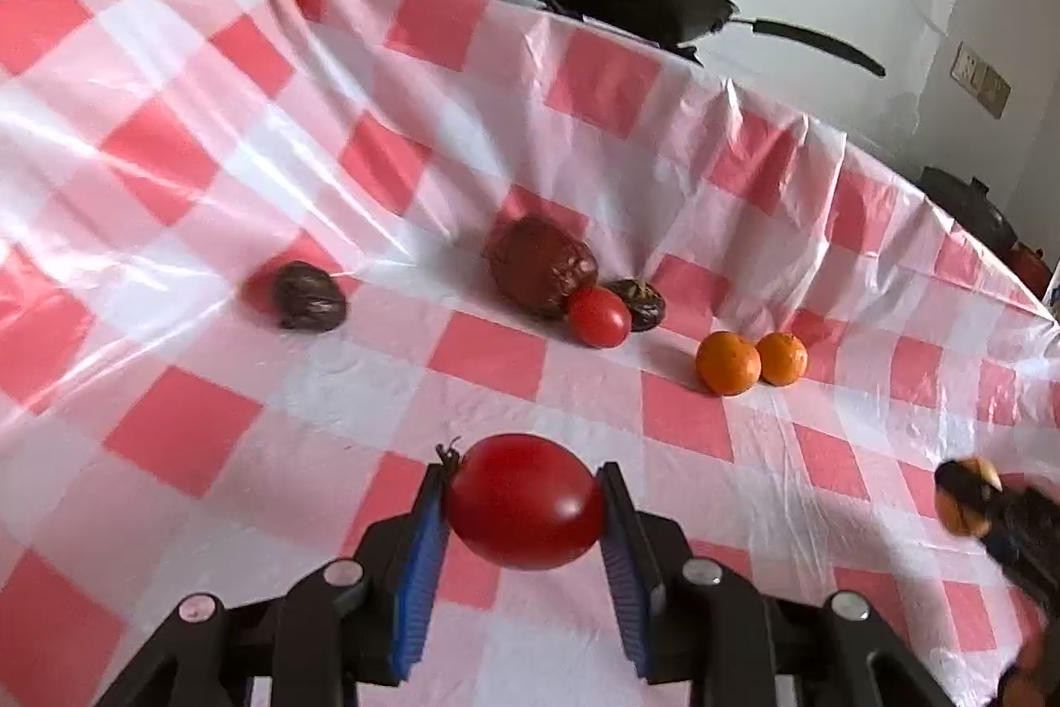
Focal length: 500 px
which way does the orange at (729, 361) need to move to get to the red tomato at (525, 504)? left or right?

left

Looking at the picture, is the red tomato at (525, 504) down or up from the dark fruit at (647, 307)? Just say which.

down

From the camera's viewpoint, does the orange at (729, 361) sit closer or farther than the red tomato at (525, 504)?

farther

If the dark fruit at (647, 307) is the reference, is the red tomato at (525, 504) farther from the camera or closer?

closer

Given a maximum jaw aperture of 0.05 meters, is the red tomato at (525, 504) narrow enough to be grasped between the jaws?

yes

